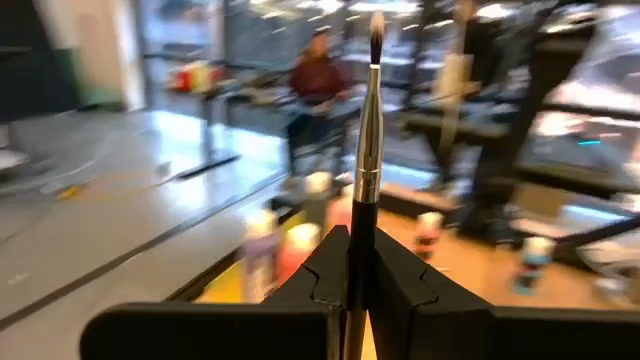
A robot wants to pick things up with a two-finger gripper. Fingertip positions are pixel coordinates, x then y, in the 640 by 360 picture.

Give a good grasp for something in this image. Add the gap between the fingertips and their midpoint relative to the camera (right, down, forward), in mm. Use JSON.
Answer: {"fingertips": [[413, 228], [443, 236]], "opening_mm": 53, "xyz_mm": [189, 88, 581]}

